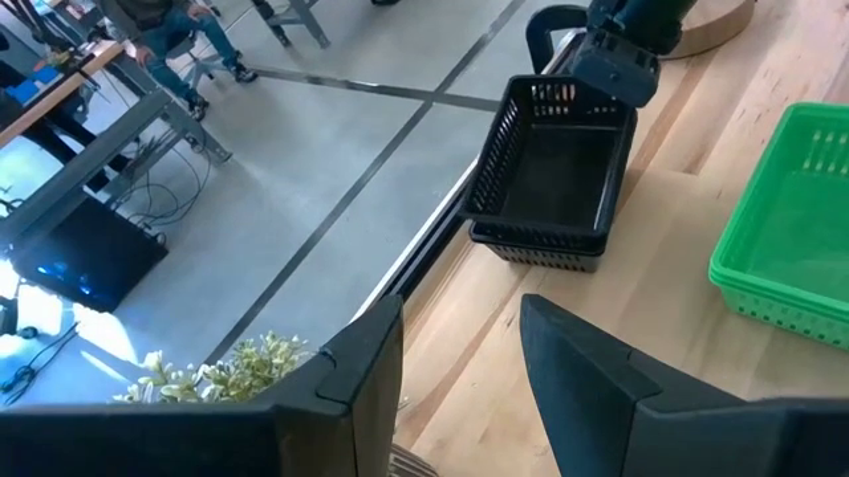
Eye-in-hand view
<question>Tell me the gap between the fingertips and the green basket @ x=779, y=260. Roughly is fine.</question>
<answer>32 cm</answer>
<question>Sideways move to line up with the black slotted basket @ x=549, y=171, please. Roughly is fine.</question>
<answer>right 11 cm</answer>
<question>Please estimate how far the black slotted basket @ x=549, y=171 lies ahead of the gripper tips along its pointing axis. Roughly is fine.</question>
<answer>34 cm</answer>
